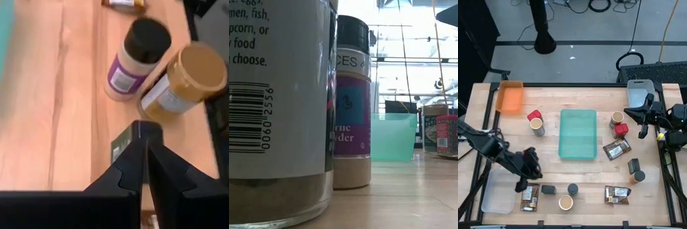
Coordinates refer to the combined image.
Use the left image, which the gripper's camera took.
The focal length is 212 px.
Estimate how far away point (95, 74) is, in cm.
29.9
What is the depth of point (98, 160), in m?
0.255
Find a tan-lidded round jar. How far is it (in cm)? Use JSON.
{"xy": [181, 84], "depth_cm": 21.0}
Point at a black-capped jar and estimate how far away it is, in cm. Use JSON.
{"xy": [136, 59], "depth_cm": 21.5}
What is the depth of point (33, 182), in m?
0.224
